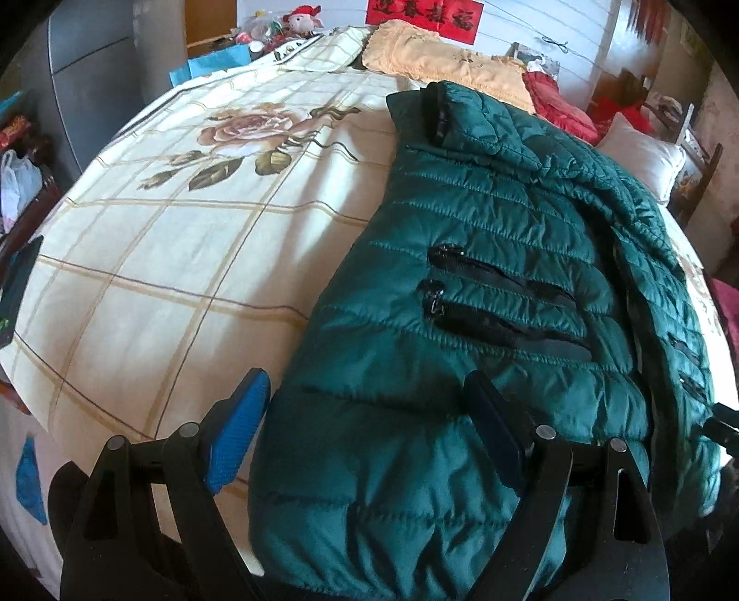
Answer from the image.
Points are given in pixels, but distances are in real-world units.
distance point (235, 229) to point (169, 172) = 168 mm.
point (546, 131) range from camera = 252 mm.
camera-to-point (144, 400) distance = 121 mm.
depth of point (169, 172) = 250 mm.
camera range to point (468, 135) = 211 mm.
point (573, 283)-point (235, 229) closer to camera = Point (573, 283).
